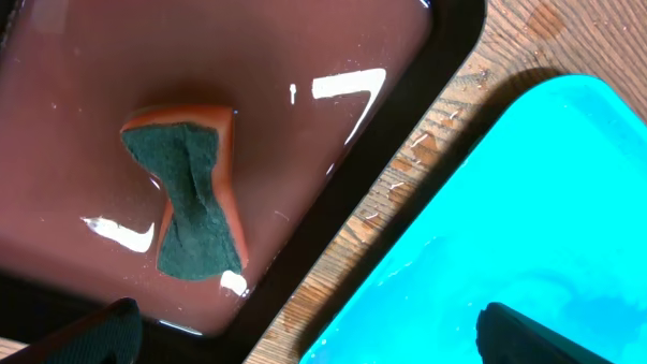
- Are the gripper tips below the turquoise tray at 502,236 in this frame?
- yes
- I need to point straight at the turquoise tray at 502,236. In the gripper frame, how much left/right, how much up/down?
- right 14.2 centimeters, then down 6.8 centimeters
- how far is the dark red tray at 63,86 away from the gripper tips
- 16.7 centimeters
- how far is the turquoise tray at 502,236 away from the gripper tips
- 21.4 centimeters
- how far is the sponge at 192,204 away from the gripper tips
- 10.4 centimeters
